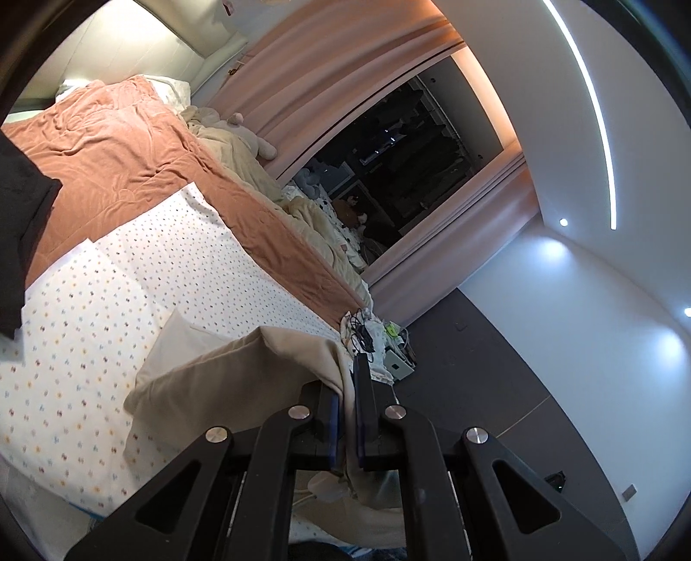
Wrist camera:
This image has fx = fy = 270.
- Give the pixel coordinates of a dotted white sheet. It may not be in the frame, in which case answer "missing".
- <129, 275>
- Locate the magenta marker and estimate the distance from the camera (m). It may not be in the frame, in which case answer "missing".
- missing
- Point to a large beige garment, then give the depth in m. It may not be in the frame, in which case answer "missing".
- <225, 379>, 0.123 metres
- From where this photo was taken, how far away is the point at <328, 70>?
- 1.117 metres
